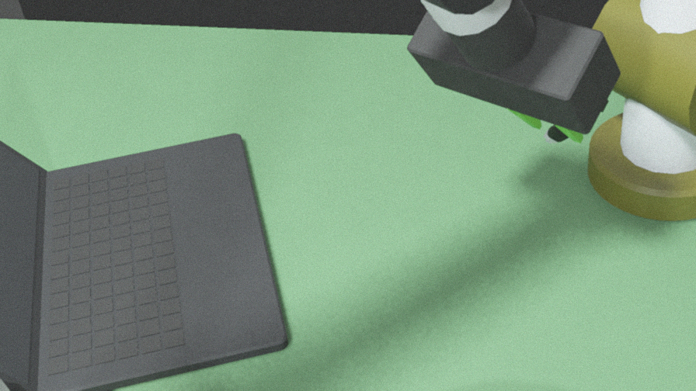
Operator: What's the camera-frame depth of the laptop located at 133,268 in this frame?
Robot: approx. 872 mm
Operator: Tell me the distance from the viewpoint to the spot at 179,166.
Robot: approx. 982 mm
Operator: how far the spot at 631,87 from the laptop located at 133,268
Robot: approx. 463 mm
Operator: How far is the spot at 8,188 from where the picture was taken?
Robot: approx. 920 mm
